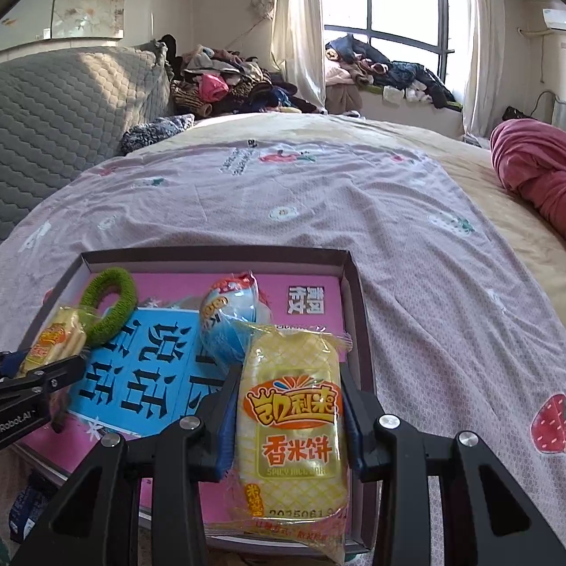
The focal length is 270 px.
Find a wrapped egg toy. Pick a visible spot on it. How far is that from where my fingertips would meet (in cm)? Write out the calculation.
Where the fingertips would meet: pixel (292, 375), depth ≈ 12.9 cm
Wrapped egg toy: pixel (227, 319), depth ≈ 15.7 cm
Forward = object depth − fingertip depth = 15.7 − 12.9 = 2.8 cm
Right of the fingertips ≈ -3.8 cm
Down from the fingertips ≈ -2.6 cm
Total distance = √(forward² + right² + down²) = √(2.8² + (-3.8)² + (-2.6)²) = 5.4 cm
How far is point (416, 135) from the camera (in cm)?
89.2
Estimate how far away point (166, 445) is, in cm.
6.3
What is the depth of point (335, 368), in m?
0.10
